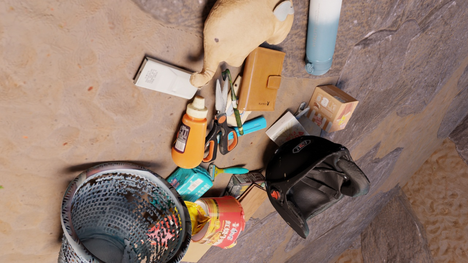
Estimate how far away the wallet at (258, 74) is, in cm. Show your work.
Edges: (268, 48), (254, 111)
Physical span parallel to the image plane ≈ 13.3 cm
Span in the image = √((268 - 254)² + (111 - 48)²) = 65 px
Focal length ≈ 340 px
Depth = focal length · physical span / span in the image = 340 · 13.3 / 65 = 69.6 cm
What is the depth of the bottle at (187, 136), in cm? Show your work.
Edges: (197, 95), (185, 168)
Physical span parallel to the image plane ≈ 14.8 cm
Span in the image = √((197 - 185)² + (168 - 95)²) = 74 px
Depth = focal length · physical span / span in the image = 340 · 14.8 / 74 = 68.0 cm
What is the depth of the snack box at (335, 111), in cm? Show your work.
Edges: (311, 97), (349, 119)
Physical span parallel to the image plane ≈ 12.1 cm
Span in the image = √((349 - 311)² + (119 - 97)²) = 44 px
Depth = focal length · physical span / span in the image = 340 · 12.1 / 44 = 93.5 cm
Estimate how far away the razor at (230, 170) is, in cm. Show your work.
Edges: (211, 179), (248, 169)
Physical span parallel to the image plane ≈ 9.8 cm
Span in the image = √((248 - 211)² + (179 - 169)²) = 38 px
Depth = focal length · physical span / span in the image = 340 · 9.8 / 38 = 87.7 cm
